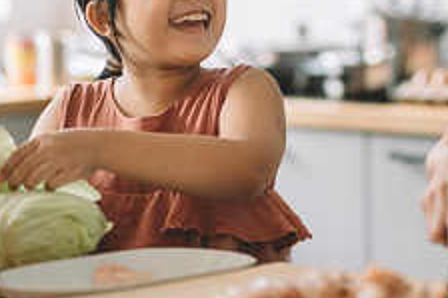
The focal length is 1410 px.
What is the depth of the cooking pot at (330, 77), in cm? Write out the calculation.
Edges: (265, 69), (393, 76)
True span ≈ 37.5 cm
Span in pixels = √((393 - 265)² + (76 - 69)²) = 128 px
Distance = focal length · true span / span in pixels = 1410 · 37.5 / 128 = 413.1 cm
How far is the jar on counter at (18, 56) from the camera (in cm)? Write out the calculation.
Edges: (20, 33), (20, 87)
True span ≈ 17.5 cm
Span in pixels = 87 - 33 = 54 px
Distance = focal length · true span / span in pixels = 1410 · 17.5 / 54 = 456.9 cm
